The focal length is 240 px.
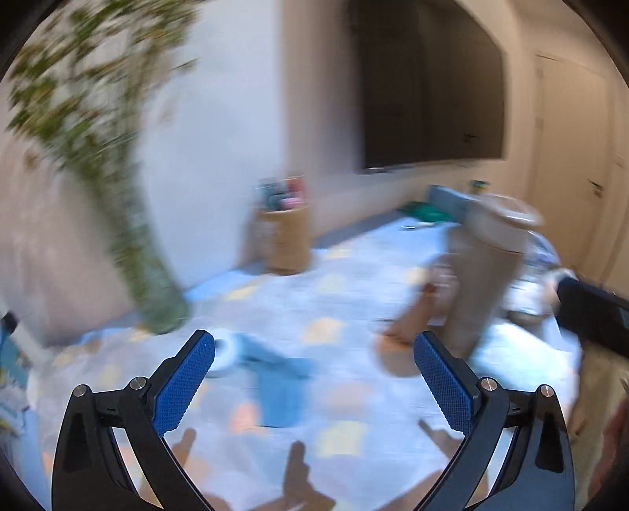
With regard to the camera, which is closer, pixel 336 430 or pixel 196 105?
pixel 336 430

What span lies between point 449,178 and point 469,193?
27.6 cm

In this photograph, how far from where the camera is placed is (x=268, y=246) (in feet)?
1.309

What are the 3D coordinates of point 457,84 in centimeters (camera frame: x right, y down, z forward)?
(36.8, -45.0, 40.1)

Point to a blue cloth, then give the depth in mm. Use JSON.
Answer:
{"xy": [279, 383], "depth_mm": 252}

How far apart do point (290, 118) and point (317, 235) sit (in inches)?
10.03

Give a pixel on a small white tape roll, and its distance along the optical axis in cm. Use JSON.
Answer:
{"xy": [227, 352], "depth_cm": 26.4}

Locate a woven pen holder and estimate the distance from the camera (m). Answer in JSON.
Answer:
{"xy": [283, 236], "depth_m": 0.375}

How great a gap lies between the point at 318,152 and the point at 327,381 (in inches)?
15.29

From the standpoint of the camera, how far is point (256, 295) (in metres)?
0.372

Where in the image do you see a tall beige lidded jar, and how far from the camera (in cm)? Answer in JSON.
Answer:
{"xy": [488, 252], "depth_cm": 17.3}

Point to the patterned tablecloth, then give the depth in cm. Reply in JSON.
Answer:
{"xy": [334, 299], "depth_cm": 35.9}

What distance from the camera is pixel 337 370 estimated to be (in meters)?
0.263

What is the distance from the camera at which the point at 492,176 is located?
1003mm

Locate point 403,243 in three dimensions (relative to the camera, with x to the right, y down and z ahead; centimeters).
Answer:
(19.6, -4.0, 49.0)

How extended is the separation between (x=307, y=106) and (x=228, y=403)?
1.537 ft

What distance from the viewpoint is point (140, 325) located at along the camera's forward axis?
32.8 cm

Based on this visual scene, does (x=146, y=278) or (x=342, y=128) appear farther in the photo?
(x=342, y=128)

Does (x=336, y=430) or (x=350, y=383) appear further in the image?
(x=350, y=383)

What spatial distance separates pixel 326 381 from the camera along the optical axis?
0.252 metres

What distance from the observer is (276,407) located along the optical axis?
0.227 meters

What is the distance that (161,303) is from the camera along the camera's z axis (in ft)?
1.031
